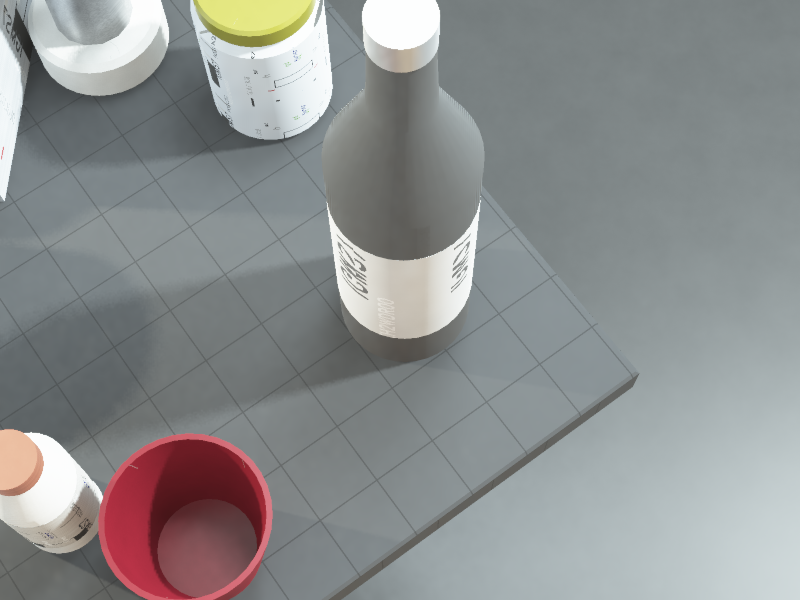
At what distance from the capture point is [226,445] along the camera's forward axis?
0.69 m

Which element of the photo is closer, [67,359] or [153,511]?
[153,511]

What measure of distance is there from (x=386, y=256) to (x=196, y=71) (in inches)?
10.91

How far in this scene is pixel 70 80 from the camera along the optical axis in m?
0.84

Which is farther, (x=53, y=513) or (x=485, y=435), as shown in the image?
(x=485, y=435)

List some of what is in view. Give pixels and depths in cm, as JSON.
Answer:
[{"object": "bottle", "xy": [46, 493], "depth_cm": 66.9}]

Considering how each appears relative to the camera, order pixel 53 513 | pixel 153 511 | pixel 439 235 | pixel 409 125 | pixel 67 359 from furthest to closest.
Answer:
pixel 67 359, pixel 153 511, pixel 53 513, pixel 439 235, pixel 409 125

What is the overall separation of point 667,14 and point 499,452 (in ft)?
4.00

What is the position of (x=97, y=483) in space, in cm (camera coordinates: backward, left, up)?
(-76.3, 17.1, -10.4)

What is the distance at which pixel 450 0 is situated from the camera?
6.094 ft

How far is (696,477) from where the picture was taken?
5.280ft

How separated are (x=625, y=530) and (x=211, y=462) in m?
0.97

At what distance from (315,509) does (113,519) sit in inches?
4.78

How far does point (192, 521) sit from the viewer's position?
2.461 feet

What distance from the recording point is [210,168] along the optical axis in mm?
835

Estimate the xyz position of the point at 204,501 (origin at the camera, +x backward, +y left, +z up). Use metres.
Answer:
(-0.754, 0.109, -0.112)

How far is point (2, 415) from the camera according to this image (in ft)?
2.55

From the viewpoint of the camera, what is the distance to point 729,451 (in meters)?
1.62
